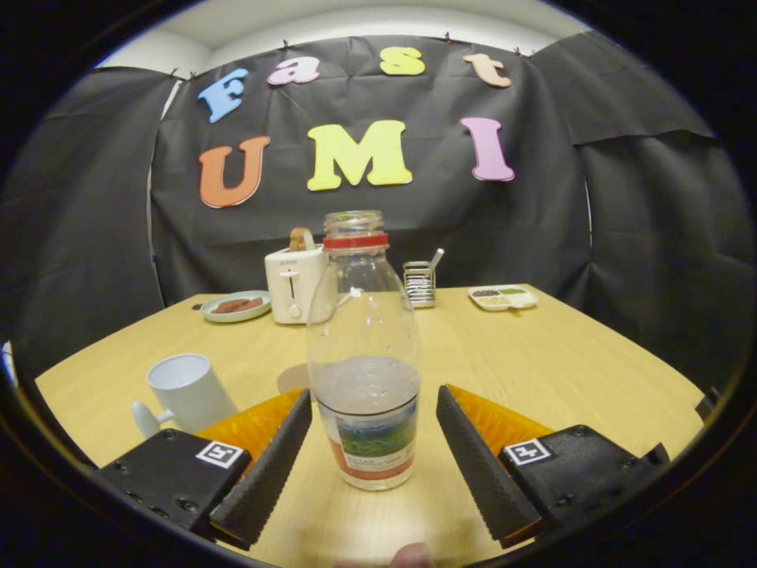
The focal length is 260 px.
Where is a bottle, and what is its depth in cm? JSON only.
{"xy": [362, 332], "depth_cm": 12.2}
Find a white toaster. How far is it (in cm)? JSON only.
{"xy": [294, 268], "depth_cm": 48.8}
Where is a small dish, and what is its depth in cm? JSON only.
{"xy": [495, 298], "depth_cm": 55.6}
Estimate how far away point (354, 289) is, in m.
0.12
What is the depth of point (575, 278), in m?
0.79
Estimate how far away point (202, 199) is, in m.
0.81
